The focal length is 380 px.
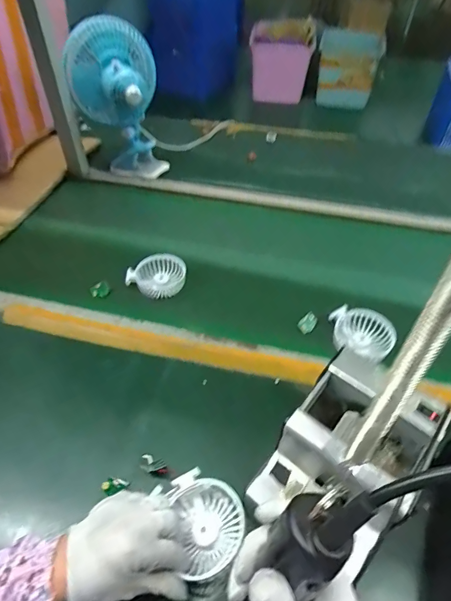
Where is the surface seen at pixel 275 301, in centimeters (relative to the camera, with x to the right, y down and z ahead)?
(8.6, 0.1, 65.1)

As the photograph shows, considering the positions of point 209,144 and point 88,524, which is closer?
point 88,524

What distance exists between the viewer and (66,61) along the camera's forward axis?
0.796 meters

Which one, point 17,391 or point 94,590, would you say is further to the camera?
point 17,391

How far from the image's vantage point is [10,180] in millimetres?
883

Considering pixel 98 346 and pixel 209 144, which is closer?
pixel 98 346

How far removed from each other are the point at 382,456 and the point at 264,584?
0.911 ft

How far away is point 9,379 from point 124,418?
0.189m

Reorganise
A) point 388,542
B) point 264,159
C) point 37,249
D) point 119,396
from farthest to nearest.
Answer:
point 264,159, point 37,249, point 119,396, point 388,542

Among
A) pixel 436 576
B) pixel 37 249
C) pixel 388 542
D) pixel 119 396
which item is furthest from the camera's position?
pixel 37 249

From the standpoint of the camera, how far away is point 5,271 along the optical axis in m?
0.764

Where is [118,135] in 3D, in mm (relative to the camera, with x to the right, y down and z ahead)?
(-276, -425, 977)

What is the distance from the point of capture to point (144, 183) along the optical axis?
0.892 meters

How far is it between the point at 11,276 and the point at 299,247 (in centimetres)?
62.5

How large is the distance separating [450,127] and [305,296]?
7.684 feet

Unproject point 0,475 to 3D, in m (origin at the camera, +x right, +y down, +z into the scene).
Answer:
(-0.299, 0.232, 0.503)

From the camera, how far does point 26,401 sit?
1.828ft

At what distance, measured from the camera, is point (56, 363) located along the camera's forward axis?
58.6 centimetres

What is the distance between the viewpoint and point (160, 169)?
36.79 inches

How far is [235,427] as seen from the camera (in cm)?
51.8

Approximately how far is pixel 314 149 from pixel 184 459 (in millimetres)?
988

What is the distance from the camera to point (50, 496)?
0.493 metres

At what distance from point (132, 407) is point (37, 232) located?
0.456 meters
